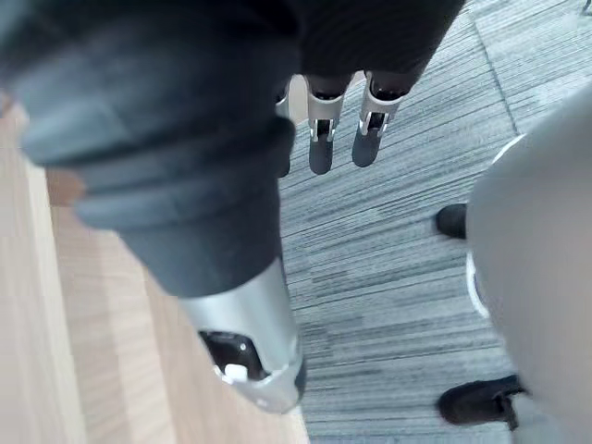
How far is the spot at [495, 143] located from the spot at [323, 224] in centimetres?
About 36.6 cm

Looking at this photo, what's the depth of the spot at [452, 417] in centimetres?
About 53.0 cm

Say whether the spot at [323, 224] sits closer to the lens than the spot at [363, 54] does.
No

From where this photo was taken, how far away is the spot at [495, 143] in centimetres?
About 52.5 cm

What's the spatial distance between the spot at [449, 122] and the spot at [363, 54] in centimetres?
About 60.2 cm

depth from camera for the spot at [433, 339]
(Unit: centimetres)
About 55.9 cm

The spot at [449, 122] — depth in centimetres?
About 55.9 cm

